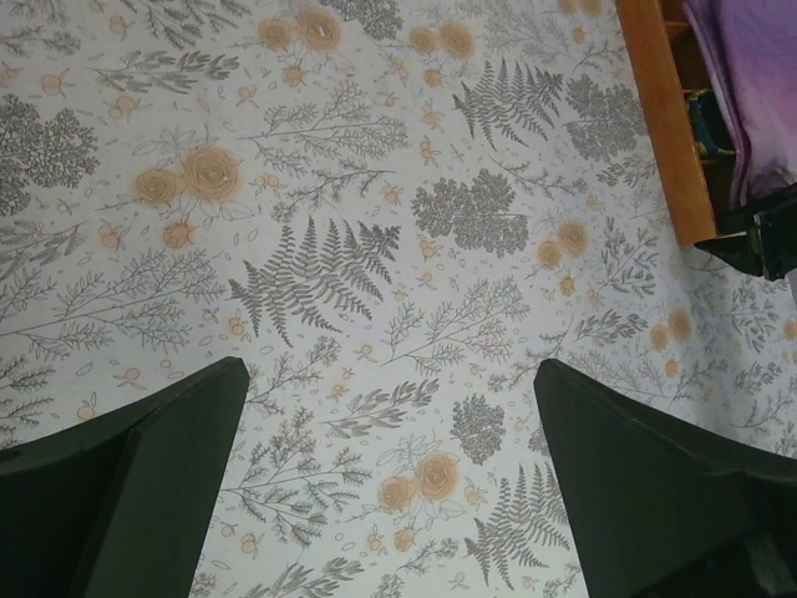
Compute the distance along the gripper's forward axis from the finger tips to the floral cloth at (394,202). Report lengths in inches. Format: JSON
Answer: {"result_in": 10.8}
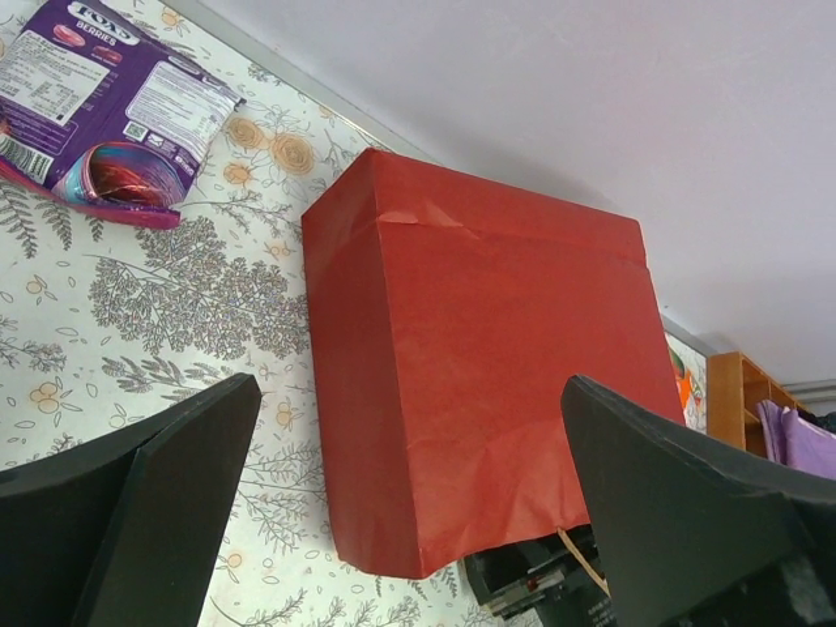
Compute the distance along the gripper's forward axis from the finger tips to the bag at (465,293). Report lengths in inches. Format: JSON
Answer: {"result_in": 5.9}
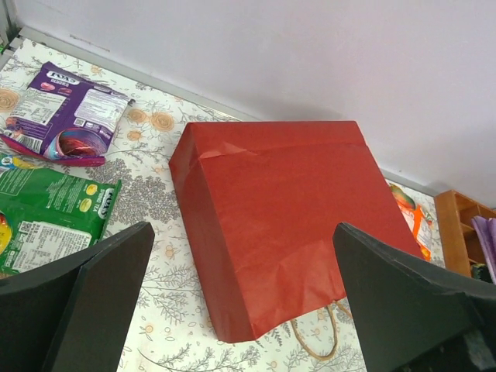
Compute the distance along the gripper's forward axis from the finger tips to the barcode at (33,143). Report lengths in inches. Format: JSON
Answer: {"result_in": 8.2}
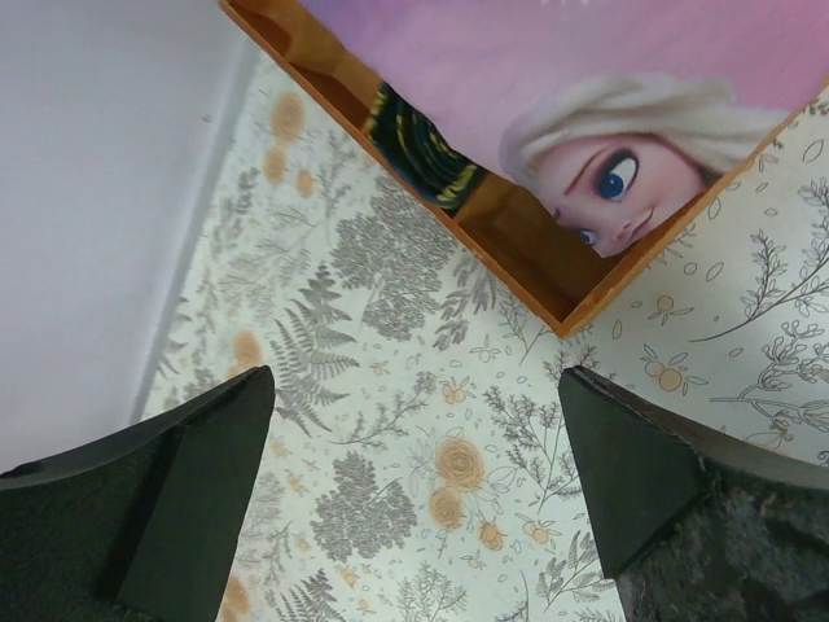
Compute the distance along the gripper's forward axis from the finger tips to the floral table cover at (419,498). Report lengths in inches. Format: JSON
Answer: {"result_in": 2.5}
